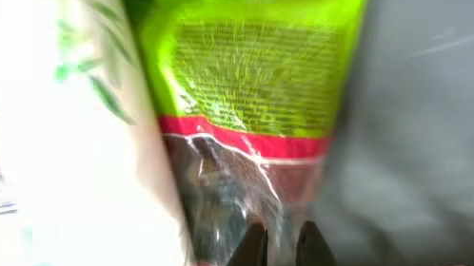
Tapping the white pack at (76,148) on its right edge sends it which way, toward the centre or away from the centre of the image? away from the centre
If this photo were rotated a quarter turn clockwise, would the green packet at (247,72) end up below or above the white pack at (76,148)? below
If you spun the picture half a turn, which of the white pack at (76,148) or the green packet at (247,72) would sit higher in the frame? the white pack
